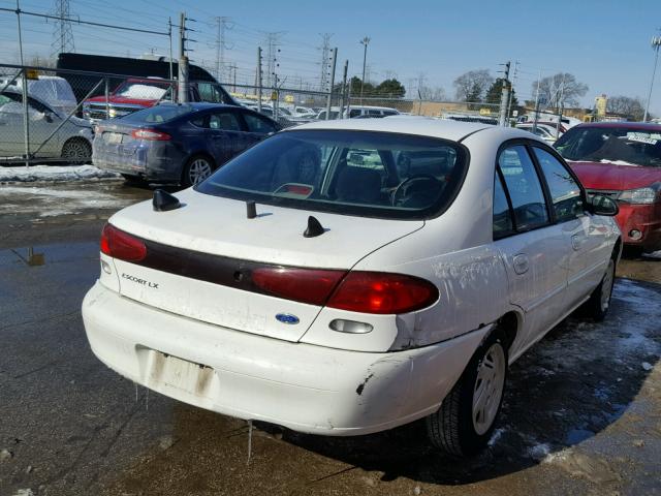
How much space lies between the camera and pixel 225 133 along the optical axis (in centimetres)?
1048

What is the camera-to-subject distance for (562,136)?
28.9 feet

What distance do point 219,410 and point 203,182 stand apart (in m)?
1.50

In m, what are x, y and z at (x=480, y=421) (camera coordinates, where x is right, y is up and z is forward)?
(0.72, -0.83, 2.99)

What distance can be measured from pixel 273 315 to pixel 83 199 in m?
7.80

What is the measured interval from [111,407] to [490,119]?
62.6ft

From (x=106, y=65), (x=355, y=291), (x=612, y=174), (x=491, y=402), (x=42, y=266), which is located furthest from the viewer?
(x=106, y=65)

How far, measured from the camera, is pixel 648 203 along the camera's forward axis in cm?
695

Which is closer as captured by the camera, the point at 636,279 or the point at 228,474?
the point at 228,474

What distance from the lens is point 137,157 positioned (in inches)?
377

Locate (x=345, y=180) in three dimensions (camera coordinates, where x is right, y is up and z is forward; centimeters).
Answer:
(8, 34, 319)

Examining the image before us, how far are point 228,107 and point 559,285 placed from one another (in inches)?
316

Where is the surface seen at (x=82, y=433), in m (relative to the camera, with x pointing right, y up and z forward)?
(-1.19, -0.89, 3.00)

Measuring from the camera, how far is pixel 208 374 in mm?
2506

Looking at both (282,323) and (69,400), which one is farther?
(69,400)

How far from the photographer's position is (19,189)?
989cm

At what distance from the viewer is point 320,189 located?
3164 millimetres

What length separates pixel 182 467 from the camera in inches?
110

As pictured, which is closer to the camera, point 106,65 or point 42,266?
point 42,266

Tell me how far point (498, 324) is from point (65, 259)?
180 inches

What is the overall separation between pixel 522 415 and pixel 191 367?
1873 mm

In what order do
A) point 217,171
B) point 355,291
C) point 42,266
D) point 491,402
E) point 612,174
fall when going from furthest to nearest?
1. point 612,174
2. point 42,266
3. point 217,171
4. point 491,402
5. point 355,291

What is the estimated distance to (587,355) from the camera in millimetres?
4359
